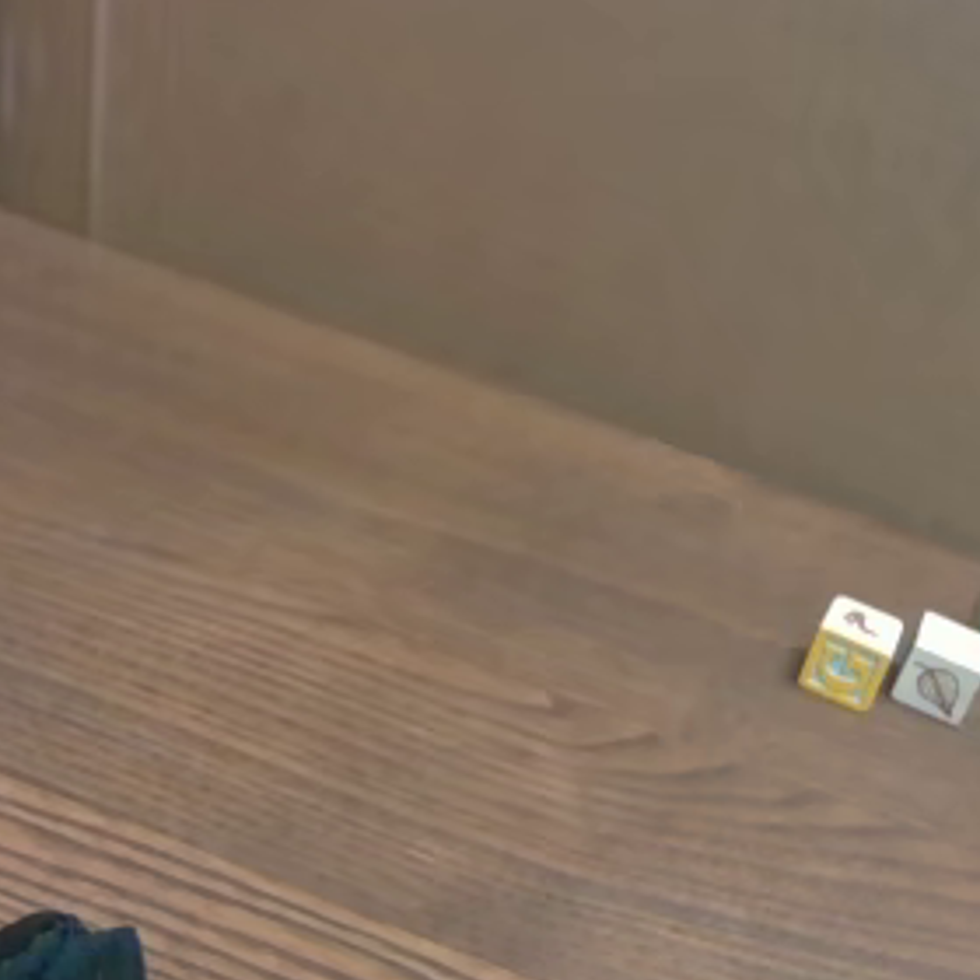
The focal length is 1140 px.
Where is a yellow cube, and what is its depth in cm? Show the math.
Location: (855, 645)
Endpoints: (833, 698), (871, 611)
Span in the image = sqrt((871 - 833)^2 + (698 - 611)^2) = 95 px
Real span ≈ 3.8 cm
Distance from the camera = focal length * real span / span in the image = 1140 * 3.8 / 95 = 45.6 cm
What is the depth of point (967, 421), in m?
0.609
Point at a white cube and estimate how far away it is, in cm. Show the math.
Location: (943, 670)
Endpoints: (926, 710), (962, 627)
Span in the image = sqrt((962 - 926)^2 + (710 - 627)^2) = 90 px
Real span ≈ 3.7 cm
Distance from the camera = focal length * real span / span in the image = 1140 * 3.7 / 90 = 46.9 cm
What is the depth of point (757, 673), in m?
0.462
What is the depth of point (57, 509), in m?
0.421
